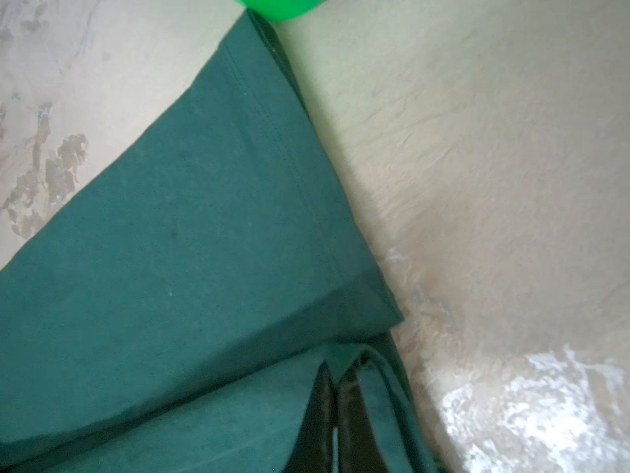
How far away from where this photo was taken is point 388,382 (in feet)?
0.38

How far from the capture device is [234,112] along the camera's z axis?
0.14 m

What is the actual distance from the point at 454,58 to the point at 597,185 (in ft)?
0.23

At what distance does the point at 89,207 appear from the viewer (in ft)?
0.66

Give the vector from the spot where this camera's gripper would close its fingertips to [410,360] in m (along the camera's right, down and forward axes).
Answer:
(0.037, 0.002, 0.021)

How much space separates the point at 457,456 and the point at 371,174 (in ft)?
0.39

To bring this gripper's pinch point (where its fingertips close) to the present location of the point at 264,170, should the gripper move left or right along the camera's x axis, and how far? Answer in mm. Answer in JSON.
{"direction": "left", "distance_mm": 31}

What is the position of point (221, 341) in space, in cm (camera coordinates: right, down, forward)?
(-4.9, 5.2, 14.6)

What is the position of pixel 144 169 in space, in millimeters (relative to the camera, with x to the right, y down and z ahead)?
(-107, -40, 175)

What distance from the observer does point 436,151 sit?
0.11 meters

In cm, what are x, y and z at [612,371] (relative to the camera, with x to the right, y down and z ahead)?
(10.6, 4.5, 8.7)

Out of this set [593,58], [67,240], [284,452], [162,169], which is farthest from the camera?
[67,240]

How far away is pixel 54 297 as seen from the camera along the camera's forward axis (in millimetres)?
216

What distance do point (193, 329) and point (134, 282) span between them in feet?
0.18

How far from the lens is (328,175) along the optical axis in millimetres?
125

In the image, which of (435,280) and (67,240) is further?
(67,240)

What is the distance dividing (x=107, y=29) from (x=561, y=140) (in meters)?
0.28

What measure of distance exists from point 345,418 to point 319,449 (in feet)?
0.04

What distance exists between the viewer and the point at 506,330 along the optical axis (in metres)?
0.10

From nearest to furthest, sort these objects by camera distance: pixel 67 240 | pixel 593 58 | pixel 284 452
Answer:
1. pixel 593 58
2. pixel 284 452
3. pixel 67 240

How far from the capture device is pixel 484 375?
10.4 cm

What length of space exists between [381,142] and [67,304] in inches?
9.61

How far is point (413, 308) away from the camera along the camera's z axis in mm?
115

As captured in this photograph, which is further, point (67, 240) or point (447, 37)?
point (67, 240)

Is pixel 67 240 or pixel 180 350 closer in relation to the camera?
pixel 180 350

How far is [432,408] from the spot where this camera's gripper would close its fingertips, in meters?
0.05

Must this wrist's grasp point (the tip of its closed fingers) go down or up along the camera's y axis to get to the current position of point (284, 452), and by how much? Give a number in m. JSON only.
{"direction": "down", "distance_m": 0.052}
